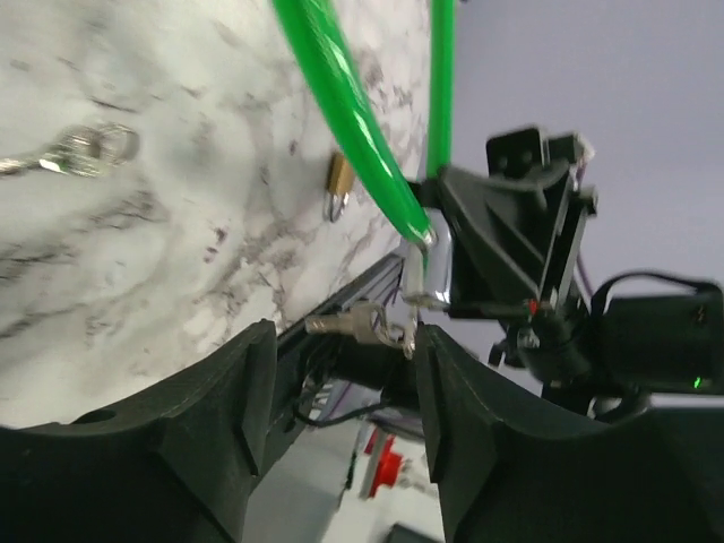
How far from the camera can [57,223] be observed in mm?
135

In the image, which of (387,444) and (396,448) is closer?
(387,444)

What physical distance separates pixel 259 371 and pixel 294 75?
0.185 m

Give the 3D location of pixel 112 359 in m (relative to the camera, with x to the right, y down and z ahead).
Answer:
(-0.101, 0.033, 0.176)

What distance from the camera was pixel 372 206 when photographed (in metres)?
0.498

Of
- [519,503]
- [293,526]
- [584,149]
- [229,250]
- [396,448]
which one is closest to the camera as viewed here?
[519,503]

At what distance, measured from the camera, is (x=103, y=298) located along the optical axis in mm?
162

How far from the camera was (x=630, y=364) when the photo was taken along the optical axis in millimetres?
264

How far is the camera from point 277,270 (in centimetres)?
30.4

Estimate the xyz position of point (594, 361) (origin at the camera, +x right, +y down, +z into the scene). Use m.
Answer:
(0.154, 0.057, 0.297)

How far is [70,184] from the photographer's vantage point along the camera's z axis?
136 millimetres

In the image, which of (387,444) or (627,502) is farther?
(387,444)

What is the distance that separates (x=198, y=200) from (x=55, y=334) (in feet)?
0.260

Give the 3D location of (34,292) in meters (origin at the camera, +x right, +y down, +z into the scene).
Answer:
(-0.102, 0.005, 0.135)

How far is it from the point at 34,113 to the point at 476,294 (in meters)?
0.199

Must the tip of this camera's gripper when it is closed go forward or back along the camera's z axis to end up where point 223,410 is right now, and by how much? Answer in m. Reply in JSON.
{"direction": "back", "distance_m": 0.057}

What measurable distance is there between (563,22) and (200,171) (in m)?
0.634

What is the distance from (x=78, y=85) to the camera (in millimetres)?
128

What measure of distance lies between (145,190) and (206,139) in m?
0.039

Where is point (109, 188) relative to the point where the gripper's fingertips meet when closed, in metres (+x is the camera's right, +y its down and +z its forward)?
(-0.080, -0.049, 0.000)

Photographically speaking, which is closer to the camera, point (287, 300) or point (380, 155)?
point (380, 155)

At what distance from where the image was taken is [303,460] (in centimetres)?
53.2

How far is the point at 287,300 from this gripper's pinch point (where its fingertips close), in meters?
0.197

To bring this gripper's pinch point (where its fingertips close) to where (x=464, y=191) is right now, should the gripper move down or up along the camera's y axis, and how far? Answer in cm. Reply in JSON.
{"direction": "up", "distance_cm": 5.6}

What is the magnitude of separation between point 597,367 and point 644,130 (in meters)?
0.481

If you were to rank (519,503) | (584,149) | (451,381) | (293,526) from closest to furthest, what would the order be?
1. (519,503)
2. (451,381)
3. (584,149)
4. (293,526)

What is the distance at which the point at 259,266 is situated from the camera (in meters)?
0.275
